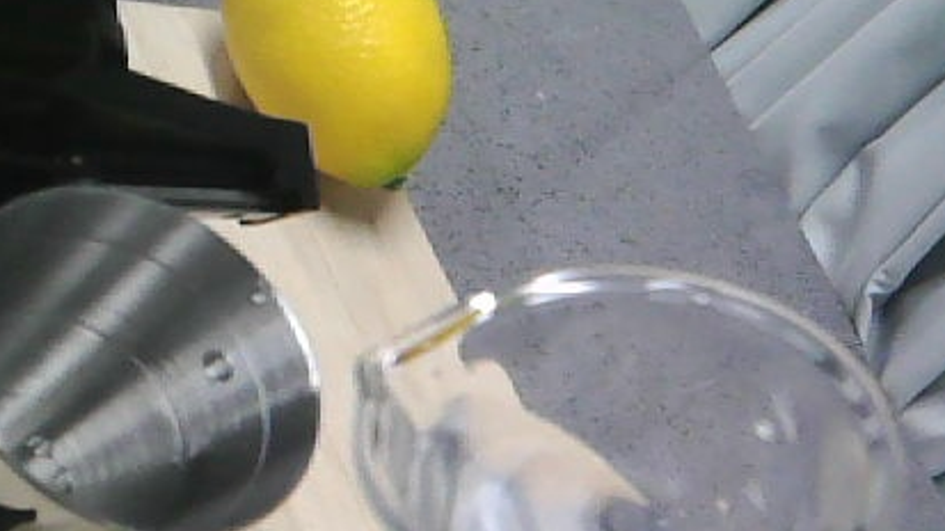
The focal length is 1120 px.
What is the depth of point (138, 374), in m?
0.139
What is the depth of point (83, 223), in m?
0.133
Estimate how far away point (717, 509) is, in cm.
13.6
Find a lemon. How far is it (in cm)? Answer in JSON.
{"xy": [330, 14], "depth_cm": 31.8}
